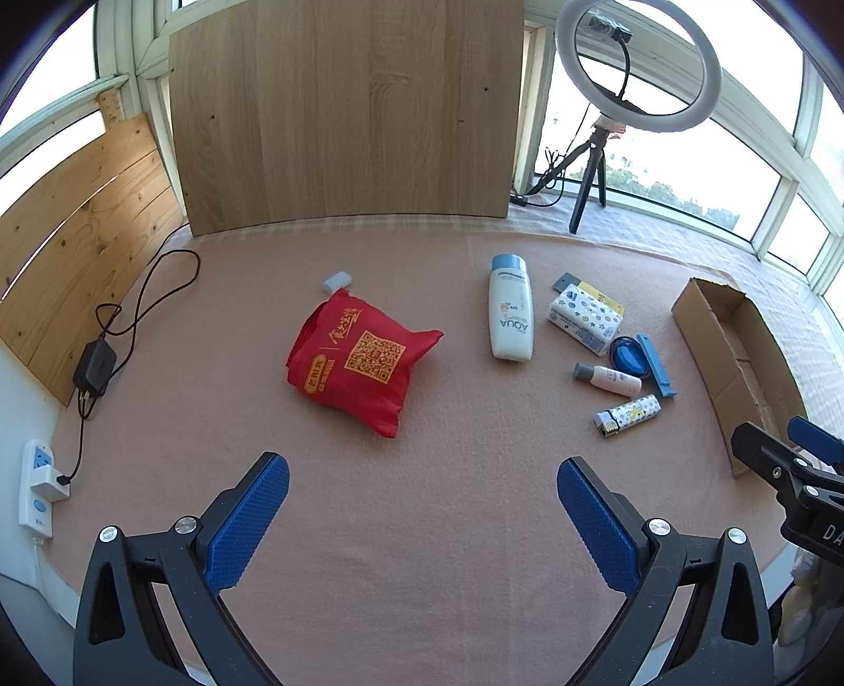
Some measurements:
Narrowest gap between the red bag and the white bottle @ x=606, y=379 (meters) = 0.13
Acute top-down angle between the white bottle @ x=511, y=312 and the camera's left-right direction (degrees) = 83
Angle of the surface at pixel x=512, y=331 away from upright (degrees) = 81
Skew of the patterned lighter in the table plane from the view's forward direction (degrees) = 76
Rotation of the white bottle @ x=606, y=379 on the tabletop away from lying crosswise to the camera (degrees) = 23
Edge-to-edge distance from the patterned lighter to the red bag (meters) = 0.15
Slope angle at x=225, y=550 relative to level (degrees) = 89
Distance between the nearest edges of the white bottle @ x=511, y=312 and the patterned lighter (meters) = 0.08
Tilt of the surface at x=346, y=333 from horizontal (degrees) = 15
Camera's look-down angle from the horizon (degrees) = 51
